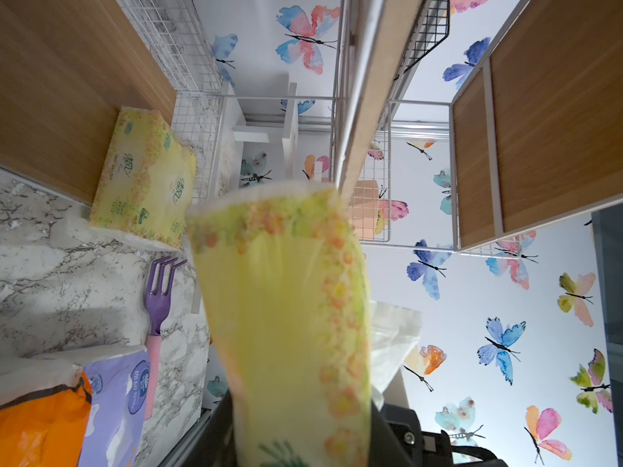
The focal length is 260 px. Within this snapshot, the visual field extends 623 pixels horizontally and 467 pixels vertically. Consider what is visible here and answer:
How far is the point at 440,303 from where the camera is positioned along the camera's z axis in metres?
0.691

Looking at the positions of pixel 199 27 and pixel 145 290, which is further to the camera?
pixel 199 27

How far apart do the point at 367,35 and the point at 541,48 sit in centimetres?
25.7

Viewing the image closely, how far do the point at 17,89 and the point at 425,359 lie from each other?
0.793m

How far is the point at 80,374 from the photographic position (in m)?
0.183

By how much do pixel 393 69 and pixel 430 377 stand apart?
0.736 metres

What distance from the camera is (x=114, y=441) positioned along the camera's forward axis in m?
0.220

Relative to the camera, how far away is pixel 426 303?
27.15 inches

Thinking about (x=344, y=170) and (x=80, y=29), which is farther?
(x=80, y=29)

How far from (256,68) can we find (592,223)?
0.928 m

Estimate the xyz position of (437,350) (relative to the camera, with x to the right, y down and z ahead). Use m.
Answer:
(0.310, 0.272, 0.670)

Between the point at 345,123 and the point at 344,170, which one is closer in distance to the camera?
the point at 345,123

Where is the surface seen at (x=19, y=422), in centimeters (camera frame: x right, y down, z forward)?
(-16.0, 9.7, 13.1)

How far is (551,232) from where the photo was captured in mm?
732

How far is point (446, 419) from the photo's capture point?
64.3cm

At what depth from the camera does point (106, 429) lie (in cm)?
21.0

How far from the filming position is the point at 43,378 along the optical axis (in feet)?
0.504

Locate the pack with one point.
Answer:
(280, 302)

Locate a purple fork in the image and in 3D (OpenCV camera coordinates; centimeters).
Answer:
(160, 299), at (-22.7, 9.2, 37.5)
